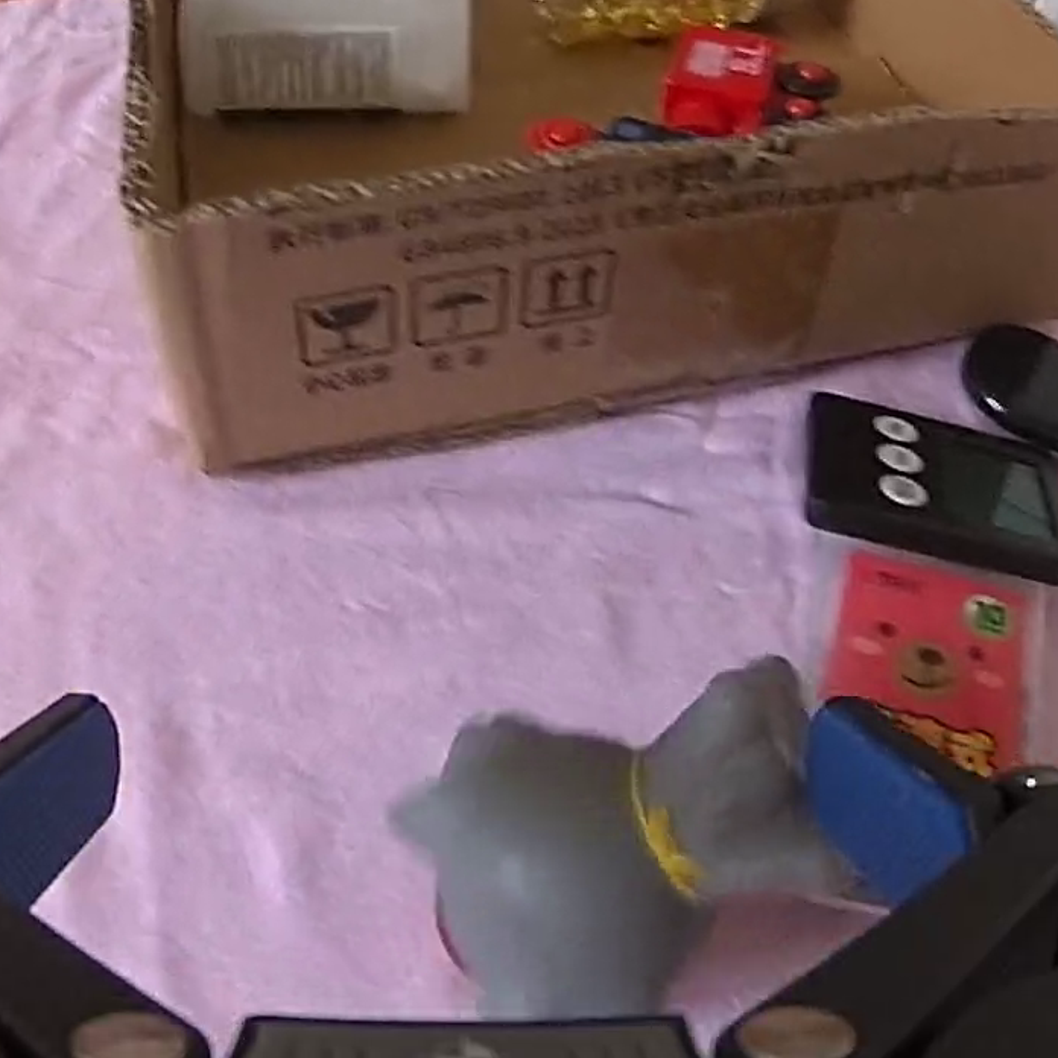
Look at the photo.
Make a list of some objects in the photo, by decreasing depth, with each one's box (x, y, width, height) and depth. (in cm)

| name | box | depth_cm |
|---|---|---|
| red toy | [661, 27, 119, 110] | 30.0 |
| red bear packet | [822, 550, 218, 225] | 22.3 |

